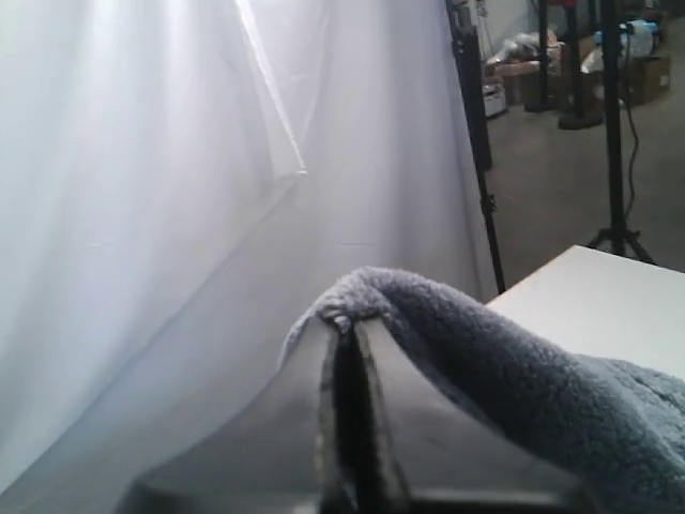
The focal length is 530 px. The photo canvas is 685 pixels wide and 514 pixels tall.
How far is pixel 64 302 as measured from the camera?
95.4 cm

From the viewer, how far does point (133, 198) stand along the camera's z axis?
38.98 inches

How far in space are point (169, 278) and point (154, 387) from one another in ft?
0.741

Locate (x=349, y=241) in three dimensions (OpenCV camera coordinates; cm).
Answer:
(2.1, 2.1, 130.6)

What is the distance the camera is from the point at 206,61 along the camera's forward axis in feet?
3.385

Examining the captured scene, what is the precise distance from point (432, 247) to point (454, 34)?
54.9 centimetres

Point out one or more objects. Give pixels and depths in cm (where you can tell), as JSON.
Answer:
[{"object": "grey floor", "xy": [546, 194]}, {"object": "white curtain", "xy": [161, 214], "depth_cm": 102.5}]

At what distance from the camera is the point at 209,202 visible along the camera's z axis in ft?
3.541

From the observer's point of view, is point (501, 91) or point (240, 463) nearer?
point (240, 463)

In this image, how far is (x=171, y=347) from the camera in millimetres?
1089

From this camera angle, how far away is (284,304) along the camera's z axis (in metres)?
1.236

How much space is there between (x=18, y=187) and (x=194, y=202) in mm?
299

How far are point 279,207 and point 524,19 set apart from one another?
11.709ft

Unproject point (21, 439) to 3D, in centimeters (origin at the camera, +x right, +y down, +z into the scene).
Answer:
(-57.4, 37.1, 95.7)

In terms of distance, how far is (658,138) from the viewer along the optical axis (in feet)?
10.880

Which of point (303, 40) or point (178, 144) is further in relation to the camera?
point (303, 40)

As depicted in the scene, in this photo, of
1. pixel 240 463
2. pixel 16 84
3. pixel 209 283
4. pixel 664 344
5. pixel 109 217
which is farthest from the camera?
pixel 209 283

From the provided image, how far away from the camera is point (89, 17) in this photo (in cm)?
90.7
